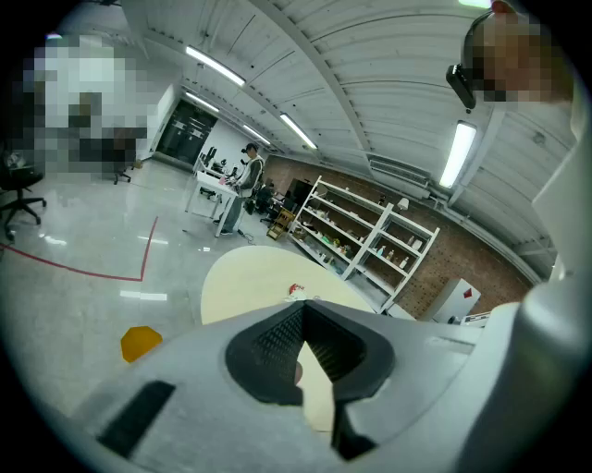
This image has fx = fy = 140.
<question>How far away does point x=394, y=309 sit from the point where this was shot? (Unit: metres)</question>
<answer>It's roughly 2.487 m from the lens.</answer>
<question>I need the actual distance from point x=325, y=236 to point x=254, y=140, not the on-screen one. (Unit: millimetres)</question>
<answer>The distance is about 4923 mm.</answer>
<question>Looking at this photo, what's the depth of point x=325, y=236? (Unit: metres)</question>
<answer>3.487 m, roughly.</answer>
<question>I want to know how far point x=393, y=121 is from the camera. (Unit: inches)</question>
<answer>59.5 in or so.</answer>
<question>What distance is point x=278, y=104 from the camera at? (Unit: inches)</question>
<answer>The camera is 100.0 in from point x=278, y=104.</answer>
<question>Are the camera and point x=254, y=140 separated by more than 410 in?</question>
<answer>No.</answer>
